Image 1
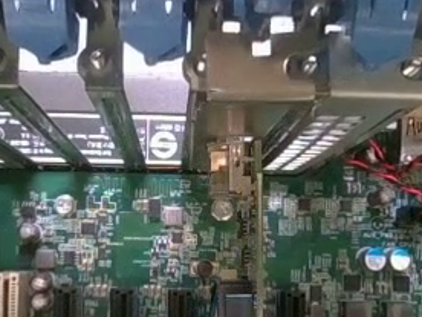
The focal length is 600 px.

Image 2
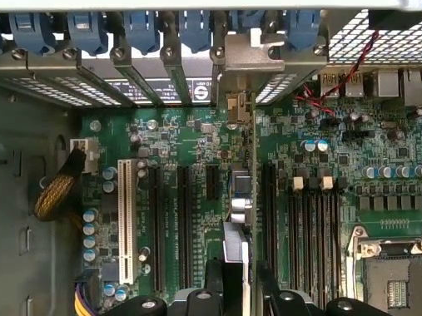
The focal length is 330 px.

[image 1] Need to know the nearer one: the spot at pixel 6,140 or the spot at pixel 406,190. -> the spot at pixel 6,140
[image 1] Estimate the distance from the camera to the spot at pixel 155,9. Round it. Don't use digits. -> eleven centimetres
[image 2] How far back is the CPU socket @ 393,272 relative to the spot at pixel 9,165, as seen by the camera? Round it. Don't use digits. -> eight centimetres
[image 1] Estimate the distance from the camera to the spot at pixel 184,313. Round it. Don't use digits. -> twenty-one centimetres
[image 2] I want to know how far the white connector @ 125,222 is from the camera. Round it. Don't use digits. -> twenty-three centimetres
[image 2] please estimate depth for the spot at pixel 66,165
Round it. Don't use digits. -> eighteen centimetres
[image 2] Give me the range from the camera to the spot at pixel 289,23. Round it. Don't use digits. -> twelve centimetres
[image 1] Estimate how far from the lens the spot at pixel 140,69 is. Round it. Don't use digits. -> twelve centimetres
